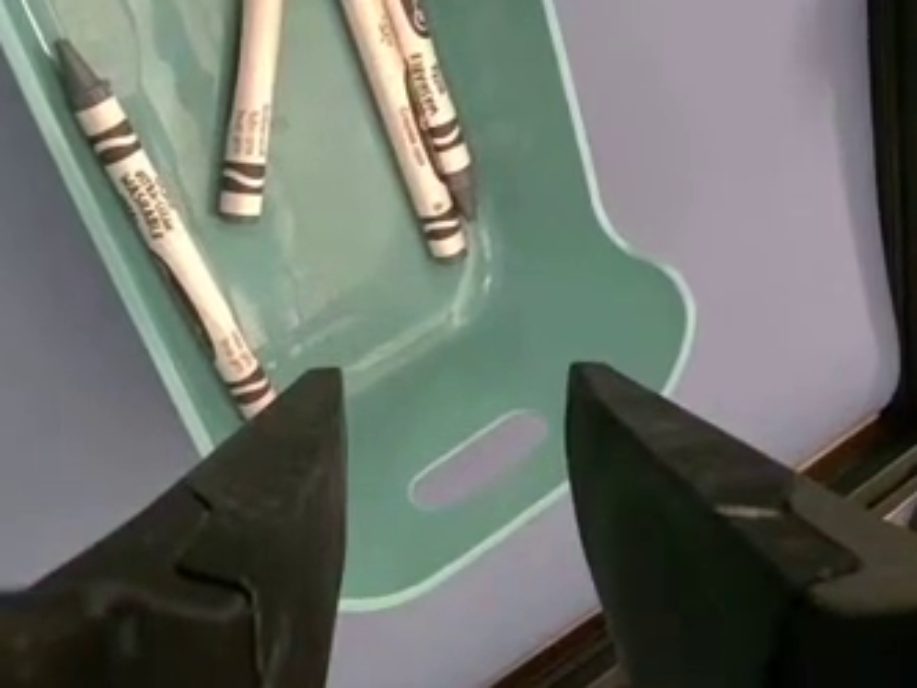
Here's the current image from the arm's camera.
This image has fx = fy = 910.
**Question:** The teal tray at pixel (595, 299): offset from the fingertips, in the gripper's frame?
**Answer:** 1.6 in right, then 0.9 in down, then 3.8 in forward

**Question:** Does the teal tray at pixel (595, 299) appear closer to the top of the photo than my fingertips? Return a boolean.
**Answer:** true

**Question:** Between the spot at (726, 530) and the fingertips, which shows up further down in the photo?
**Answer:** the spot at (726, 530)

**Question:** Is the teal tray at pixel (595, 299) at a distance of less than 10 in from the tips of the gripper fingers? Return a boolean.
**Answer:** true

